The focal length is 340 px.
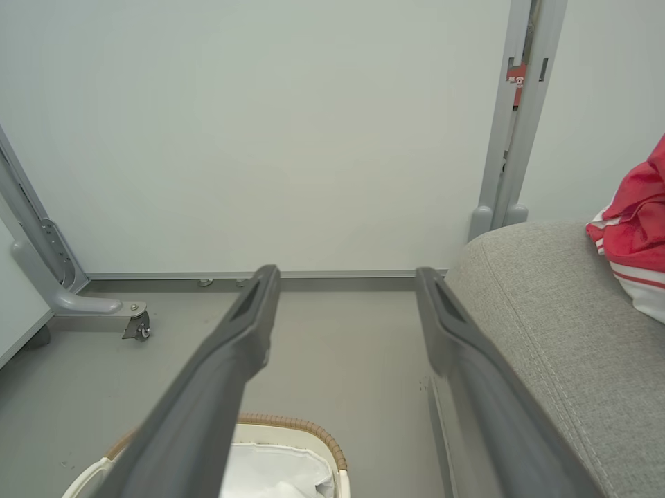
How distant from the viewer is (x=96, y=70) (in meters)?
0.630

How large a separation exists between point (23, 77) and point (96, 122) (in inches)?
5.71

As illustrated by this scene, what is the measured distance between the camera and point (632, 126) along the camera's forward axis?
596 mm

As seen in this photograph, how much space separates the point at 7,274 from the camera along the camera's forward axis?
0.641m

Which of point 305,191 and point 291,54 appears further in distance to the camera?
point 305,191

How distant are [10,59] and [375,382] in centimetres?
88.4

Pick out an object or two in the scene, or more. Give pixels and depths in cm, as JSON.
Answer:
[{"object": "seat", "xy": [584, 360], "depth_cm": 24.2}]

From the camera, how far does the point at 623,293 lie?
281mm

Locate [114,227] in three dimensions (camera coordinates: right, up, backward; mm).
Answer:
(-498, 49, -791)

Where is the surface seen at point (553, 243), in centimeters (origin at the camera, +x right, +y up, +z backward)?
(24.2, 0.6, -37.2)

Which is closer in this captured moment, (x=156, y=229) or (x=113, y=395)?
(x=113, y=395)

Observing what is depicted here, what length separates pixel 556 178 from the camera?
64.9 centimetres

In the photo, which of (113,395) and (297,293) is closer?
(113,395)

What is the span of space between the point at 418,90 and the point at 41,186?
80.4 centimetres

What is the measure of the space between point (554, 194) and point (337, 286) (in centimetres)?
49.4

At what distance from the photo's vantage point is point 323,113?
0.642 metres

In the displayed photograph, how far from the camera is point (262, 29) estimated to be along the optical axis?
1.924ft

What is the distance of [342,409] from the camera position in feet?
1.817
